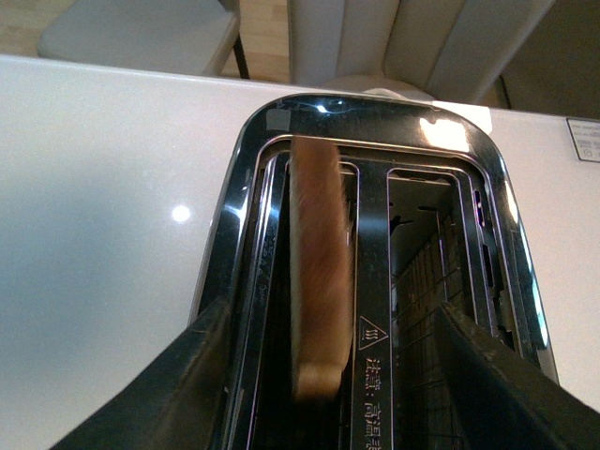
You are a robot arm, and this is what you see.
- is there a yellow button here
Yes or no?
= no
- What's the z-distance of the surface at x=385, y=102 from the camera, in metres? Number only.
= 0.21
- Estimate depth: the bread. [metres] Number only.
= 0.12
